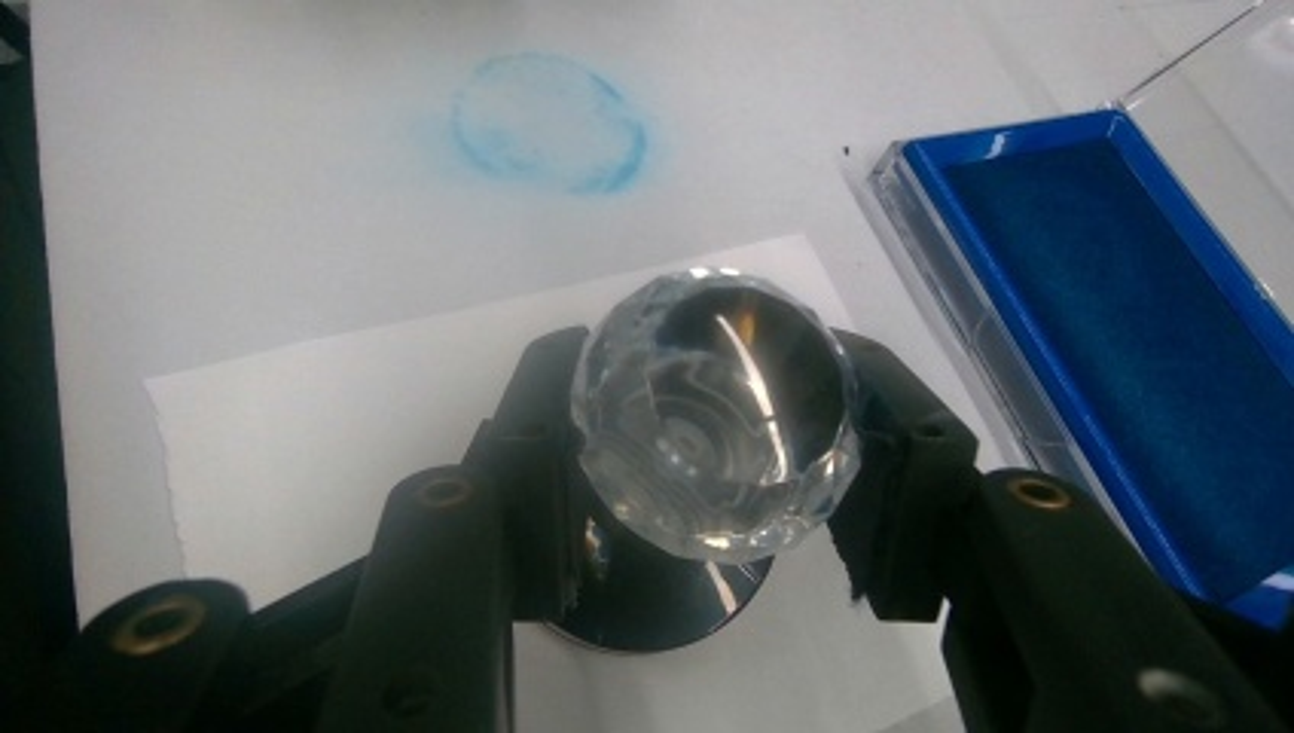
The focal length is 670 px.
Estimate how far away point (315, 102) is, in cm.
15.4
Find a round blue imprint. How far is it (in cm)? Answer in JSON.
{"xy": [550, 132], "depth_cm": 16.6}
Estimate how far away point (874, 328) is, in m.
0.16
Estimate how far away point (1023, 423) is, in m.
0.16
